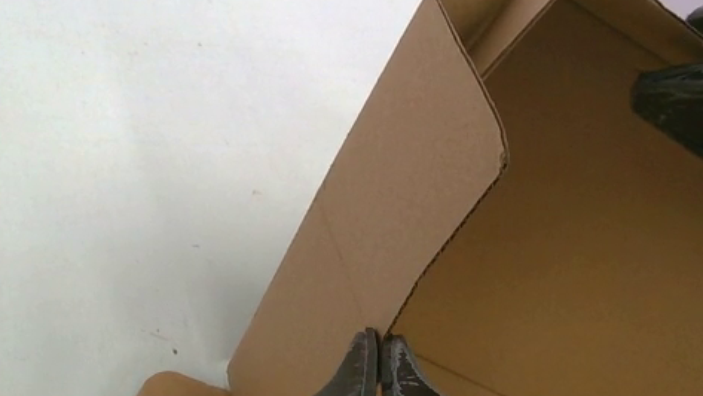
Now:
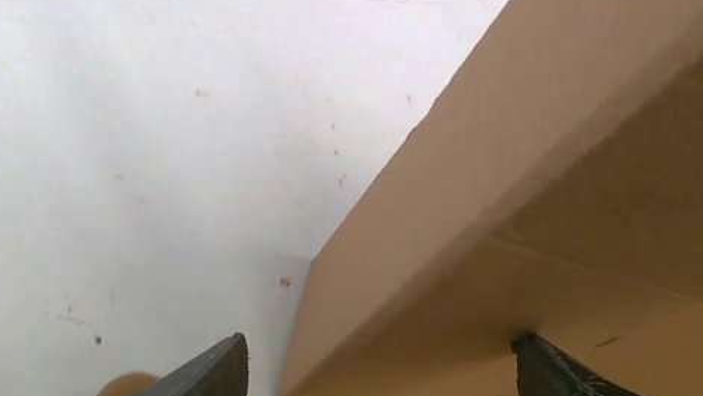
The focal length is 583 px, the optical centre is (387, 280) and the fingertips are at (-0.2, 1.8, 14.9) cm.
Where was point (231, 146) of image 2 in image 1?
[274, 229]
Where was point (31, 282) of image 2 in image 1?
[135, 310]
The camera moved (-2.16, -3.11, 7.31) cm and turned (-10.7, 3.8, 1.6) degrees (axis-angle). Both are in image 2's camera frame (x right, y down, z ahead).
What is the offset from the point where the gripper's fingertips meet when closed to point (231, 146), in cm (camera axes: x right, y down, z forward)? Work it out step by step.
In image 1: (274, 229)
Lens distortion: small
Without the rotation = (274, 229) rotated by (10.7, -3.8, -1.6) degrees = (225, 118)
Disparity in y = 118 − 146 = -28 px
Pixels from centre = 118 − 280 = -162 px
Depth = (focal length × move down − pixels from centre × move ahead) ÷ disparity = (583 × (-3.11) − (-162) × 7.31) ÷ (-28) = (-1813.13 − (-1184.22)) ÷ (-28) = -628.91 ÷ (-28) = 22.5 cm
Right of the camera = (x − centre x) × depth ÷ focal length = (231 − 387) × 22.5 ÷ 583 = -6.0 cm
Down from the camera = (y − centre y) × depth ÷ focal length = (146 − 280) × 22.5 ÷ 583 = -5.2 cm
Offset = (right, down, depth) − fingertips = (-6.0, -5.2, 22.5) − (-0.2, 1.8, 14.9) = (-5.8, -7.0, 7.6) cm
Between the fingers? no
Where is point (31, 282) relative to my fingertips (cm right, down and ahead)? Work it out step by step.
In image 1: (135, 310)
Lens distortion: small
Without the rotation = (135, 310) rotated by (10.7, -3.8, -1.6) degrees = (85, 208)
Disparity in y = 208 − 282 = -74 px
Pixels from centre = 208 − 280 = -72 px
Depth = (focal length × move down − pixels from centre × move ahead) ÷ disparity = (583 × (-3.11) − (-72) × 7.31) ÷ (-74) = (-1813.13 − (-526.32)) ÷ (-74) = -1286.81 ÷ (-74) = 17.4 cm
Right of the camera = (x − centre x) × depth ÷ focal length = (31 − 387) × 17.4 ÷ 583 = -10.6 cm
Down from the camera = (y − centre y) × depth ÷ focal length = (282 − 280) × 17.4 ÷ 583 = 0.1 cm
Offset = (right, down, depth) − fingertips = (-10.6, 0.1, 17.4) − (-0.2, 1.8, 14.9) = (-10.4, -1.7, 2.5) cm
Between the fingers? no
